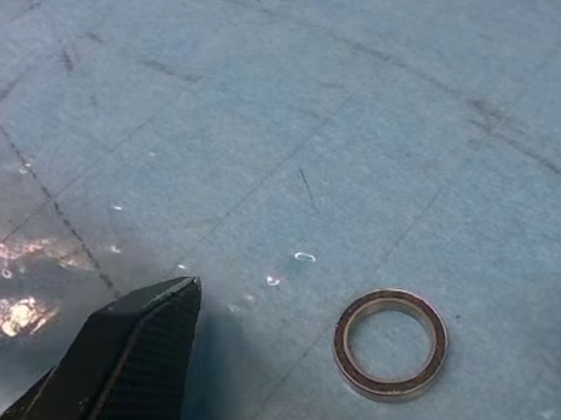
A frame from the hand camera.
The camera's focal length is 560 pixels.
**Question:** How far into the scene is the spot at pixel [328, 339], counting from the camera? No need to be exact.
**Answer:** Approximately 11 cm

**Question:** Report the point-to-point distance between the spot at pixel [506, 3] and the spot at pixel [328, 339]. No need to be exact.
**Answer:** Approximately 12 cm

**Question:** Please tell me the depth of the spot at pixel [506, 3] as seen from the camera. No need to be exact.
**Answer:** Approximately 16 cm

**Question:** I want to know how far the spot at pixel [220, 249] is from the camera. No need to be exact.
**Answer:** Approximately 12 cm

